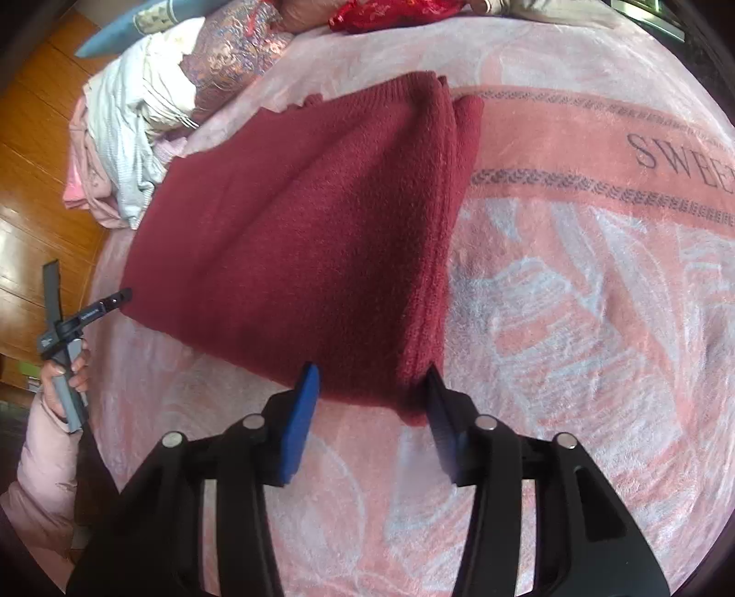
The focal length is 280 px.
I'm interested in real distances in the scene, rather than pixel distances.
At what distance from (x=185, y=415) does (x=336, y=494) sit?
181 millimetres

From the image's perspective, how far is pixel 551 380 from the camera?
0.126 metres

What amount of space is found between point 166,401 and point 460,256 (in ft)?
1.070

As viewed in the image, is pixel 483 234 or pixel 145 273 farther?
pixel 145 273

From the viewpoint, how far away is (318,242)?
0.173 metres

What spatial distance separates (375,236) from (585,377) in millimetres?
144

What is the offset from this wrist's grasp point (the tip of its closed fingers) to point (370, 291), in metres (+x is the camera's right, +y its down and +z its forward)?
(0.000, -0.042, 0.017)

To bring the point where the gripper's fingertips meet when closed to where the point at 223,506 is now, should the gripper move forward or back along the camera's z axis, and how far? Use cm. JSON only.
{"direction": "back", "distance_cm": 8.4}

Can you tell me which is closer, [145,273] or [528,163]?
[528,163]

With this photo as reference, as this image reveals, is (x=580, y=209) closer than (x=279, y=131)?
Yes

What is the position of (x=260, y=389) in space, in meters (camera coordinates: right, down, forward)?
(-0.082, 0.067, 0.198)

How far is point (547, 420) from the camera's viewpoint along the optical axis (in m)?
0.119

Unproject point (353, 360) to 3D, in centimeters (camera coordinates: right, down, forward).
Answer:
(-0.8, 2.9, 14.0)

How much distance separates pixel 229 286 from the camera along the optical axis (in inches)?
7.40

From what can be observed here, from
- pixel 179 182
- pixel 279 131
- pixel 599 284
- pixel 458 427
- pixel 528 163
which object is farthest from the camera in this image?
pixel 179 182

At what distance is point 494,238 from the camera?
0.520 ft

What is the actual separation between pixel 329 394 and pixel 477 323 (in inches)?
3.60

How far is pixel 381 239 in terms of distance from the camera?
0.503 ft

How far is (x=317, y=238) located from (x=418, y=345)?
0.310 feet

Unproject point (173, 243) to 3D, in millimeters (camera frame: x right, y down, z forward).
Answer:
(-225, -68, 266)

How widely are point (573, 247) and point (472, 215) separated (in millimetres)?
70

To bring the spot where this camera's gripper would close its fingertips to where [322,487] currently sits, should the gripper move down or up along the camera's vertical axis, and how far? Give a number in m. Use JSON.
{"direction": "down", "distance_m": 0.085}

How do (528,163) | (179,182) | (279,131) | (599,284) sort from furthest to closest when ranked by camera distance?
1. (179,182)
2. (279,131)
3. (528,163)
4. (599,284)

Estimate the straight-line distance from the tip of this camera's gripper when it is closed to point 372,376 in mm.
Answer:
4

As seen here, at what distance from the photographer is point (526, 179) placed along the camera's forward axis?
0.159 meters

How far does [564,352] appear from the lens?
127 mm

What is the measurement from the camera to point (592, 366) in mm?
117
